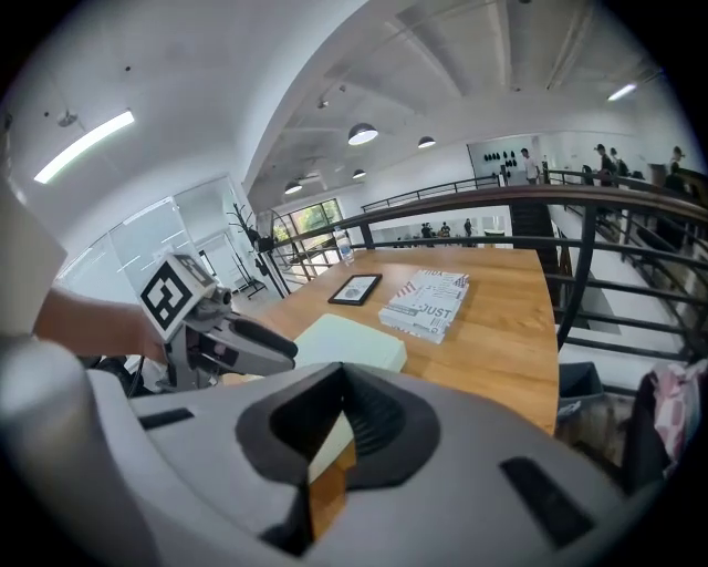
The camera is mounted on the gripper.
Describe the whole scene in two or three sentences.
A wooden table stands beside a dark metal railing on an upper level of a bright, white-walled room, with several people in the background. On the table are a pale green box, a white box with printed lettering, a black-framed item and a clear bottle. A grey gripper fills the foreground, and a second gripper with a black-and-white square marker is on the left.
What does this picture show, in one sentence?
It shows a wide-angle view from a gripper over a wooden table holding a few boxes and other items, next to a railing in a large indoor space.
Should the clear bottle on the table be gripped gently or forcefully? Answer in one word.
Gently
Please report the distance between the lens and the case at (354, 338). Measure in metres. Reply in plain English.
From the lens, the case at (354, 338) is about 0.362 m away.
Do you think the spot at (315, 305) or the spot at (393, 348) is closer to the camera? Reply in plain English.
Weighing the spot at (315, 305) against the spot at (393, 348) for camera distance, the nearer is the spot at (393, 348).
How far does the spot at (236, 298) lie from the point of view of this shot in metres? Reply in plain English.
The spot at (236, 298) is at a depth of 4.259 m.
